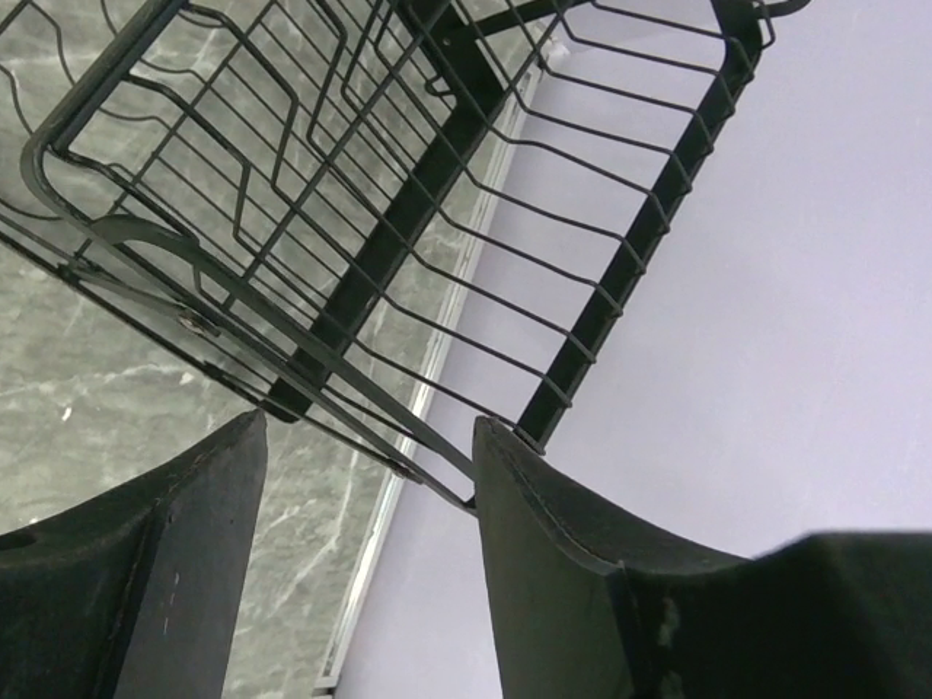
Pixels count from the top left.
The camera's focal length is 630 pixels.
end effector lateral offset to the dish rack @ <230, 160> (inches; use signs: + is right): -3.9
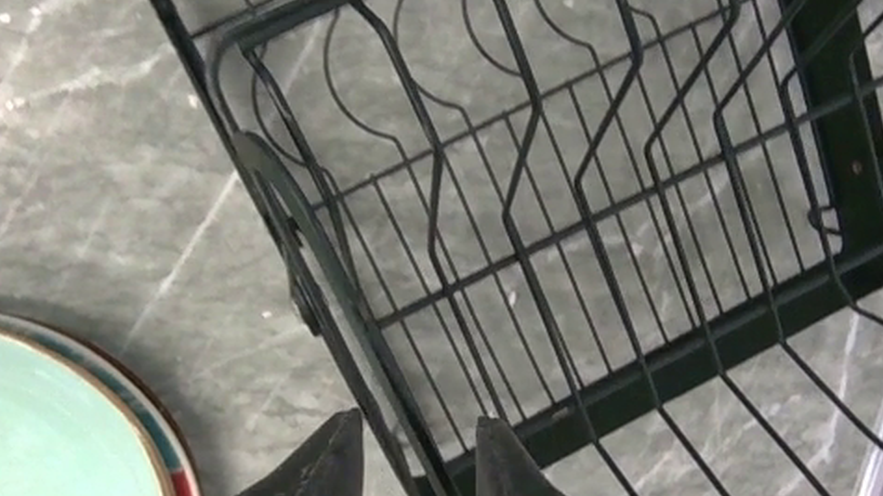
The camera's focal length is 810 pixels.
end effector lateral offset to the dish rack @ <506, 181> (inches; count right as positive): 1.4
